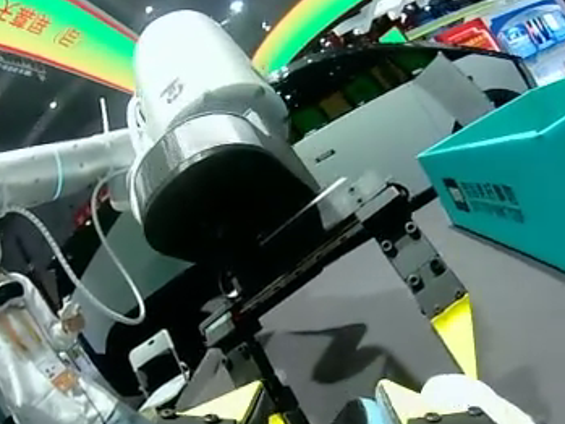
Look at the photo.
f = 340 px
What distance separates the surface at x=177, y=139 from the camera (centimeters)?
13.0 centimetres
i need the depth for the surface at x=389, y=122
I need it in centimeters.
233.4 centimetres
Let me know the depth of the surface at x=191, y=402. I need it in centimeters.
53.1 centimetres
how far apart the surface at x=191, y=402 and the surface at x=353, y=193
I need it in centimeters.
54.5 centimetres
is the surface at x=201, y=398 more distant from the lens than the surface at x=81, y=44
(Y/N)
N
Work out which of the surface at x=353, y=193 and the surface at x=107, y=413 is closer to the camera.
the surface at x=353, y=193
